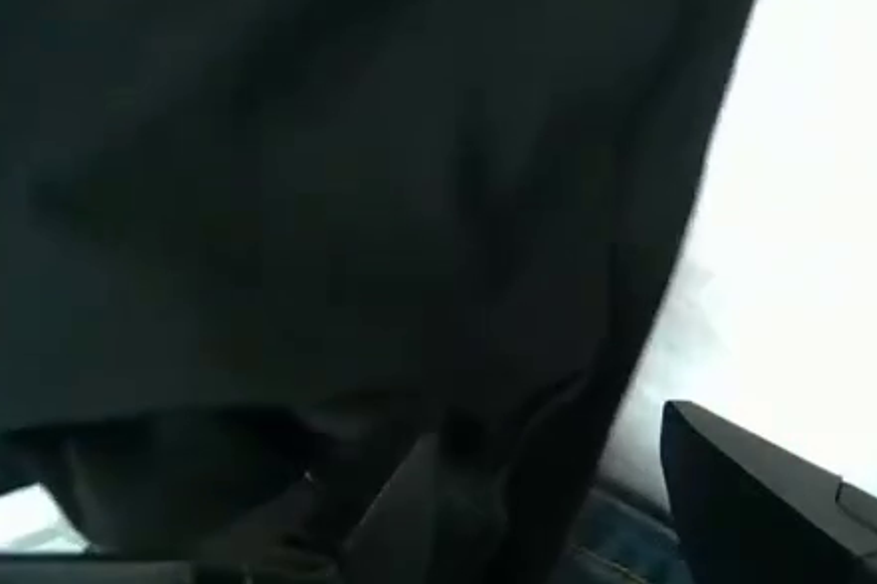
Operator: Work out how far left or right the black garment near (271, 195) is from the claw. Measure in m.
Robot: Left by 0.06 m
